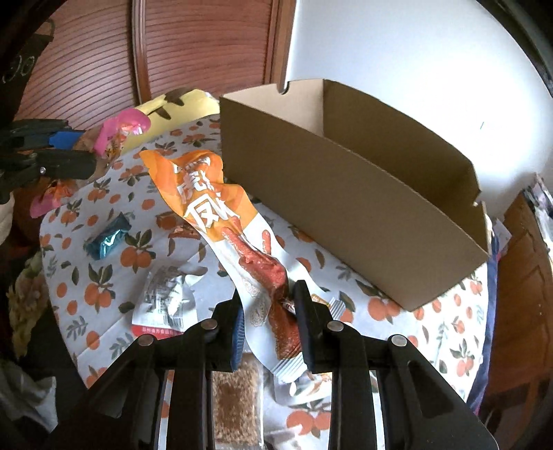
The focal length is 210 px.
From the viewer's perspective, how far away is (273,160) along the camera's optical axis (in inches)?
8.08

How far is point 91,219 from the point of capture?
0.743ft

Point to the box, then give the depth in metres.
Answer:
(345, 215), 0.184 metres

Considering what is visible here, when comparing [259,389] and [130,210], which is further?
[130,210]

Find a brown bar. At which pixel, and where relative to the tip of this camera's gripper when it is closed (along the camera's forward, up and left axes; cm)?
(235, 405), offset (-1.0, -9.8, 2.8)

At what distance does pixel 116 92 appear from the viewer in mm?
473

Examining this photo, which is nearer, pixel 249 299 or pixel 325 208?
pixel 249 299

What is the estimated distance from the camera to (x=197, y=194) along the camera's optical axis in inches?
4.16

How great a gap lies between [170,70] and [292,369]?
0.895 meters

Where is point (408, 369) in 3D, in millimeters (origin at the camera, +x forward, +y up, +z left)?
(48, -46, -45)

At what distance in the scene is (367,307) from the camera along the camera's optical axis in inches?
7.77

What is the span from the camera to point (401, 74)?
1128 millimetres

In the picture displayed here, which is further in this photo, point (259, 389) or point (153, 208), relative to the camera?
point (153, 208)

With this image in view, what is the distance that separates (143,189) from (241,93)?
7.51 inches

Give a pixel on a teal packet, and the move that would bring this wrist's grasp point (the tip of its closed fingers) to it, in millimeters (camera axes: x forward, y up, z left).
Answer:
(109, 240), offset (69, 23, 193)

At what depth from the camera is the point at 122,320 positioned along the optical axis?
16.0 cm

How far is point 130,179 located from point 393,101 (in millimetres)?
1927

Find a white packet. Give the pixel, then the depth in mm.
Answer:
(166, 297), 167 mm

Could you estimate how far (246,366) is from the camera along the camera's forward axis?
0.141 m

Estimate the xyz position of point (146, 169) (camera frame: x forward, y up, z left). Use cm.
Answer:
(29.8, 9.8, 20.6)

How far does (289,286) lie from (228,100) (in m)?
0.192
